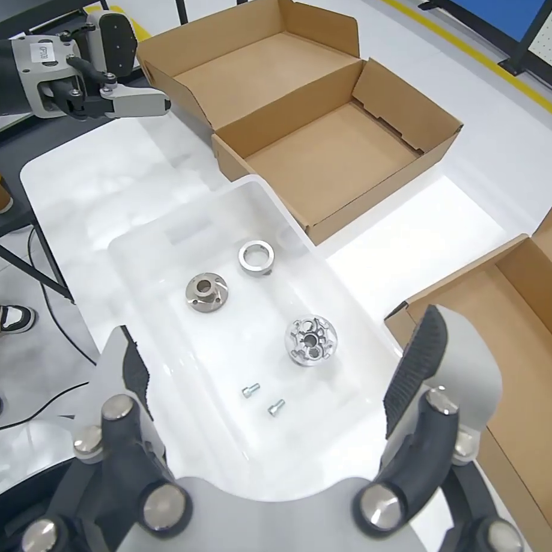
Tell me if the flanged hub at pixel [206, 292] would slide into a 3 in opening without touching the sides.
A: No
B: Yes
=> B
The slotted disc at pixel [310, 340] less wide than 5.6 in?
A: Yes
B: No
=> A
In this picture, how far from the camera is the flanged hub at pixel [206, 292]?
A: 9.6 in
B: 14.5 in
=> B
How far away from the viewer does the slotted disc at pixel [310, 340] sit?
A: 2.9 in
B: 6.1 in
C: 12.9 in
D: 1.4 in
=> C
